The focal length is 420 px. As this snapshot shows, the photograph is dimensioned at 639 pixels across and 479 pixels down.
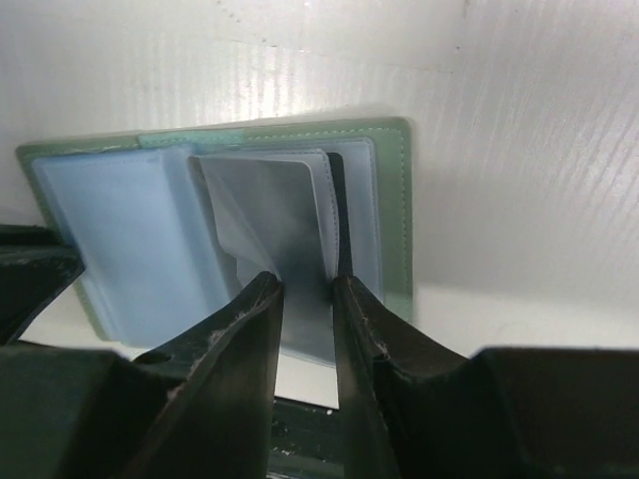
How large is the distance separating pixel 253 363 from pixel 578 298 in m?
0.143

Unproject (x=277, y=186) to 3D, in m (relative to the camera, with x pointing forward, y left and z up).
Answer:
(0.151, 0.015, 0.019)

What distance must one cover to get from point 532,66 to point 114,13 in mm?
139

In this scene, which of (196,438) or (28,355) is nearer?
(28,355)

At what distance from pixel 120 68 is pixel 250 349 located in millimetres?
119

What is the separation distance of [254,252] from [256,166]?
0.118ft

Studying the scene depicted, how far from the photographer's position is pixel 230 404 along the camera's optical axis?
6.3 centimetres

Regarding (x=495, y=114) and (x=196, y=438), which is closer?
(x=196, y=438)

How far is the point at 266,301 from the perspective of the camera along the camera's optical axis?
112 millimetres

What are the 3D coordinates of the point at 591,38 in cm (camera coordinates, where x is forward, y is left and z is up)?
(12.3, -8.1, 6.0)

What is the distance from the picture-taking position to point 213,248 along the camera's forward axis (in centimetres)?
17.4

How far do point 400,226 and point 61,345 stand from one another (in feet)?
0.646

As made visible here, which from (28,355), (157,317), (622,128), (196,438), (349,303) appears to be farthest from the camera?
(157,317)

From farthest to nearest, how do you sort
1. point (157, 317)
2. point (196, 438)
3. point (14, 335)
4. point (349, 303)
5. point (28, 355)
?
point (157, 317) → point (14, 335) → point (349, 303) → point (196, 438) → point (28, 355)

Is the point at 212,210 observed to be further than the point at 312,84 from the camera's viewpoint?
Yes

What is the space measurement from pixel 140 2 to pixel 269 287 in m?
0.104

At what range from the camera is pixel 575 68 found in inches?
5.04

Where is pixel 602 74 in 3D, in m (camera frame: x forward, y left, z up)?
(0.128, -0.087, 0.051)

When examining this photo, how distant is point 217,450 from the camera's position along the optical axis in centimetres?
6.2

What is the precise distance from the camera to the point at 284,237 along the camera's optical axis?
0.522ft

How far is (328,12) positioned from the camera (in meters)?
0.130

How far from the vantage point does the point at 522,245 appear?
160 millimetres

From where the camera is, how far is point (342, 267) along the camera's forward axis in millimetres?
166
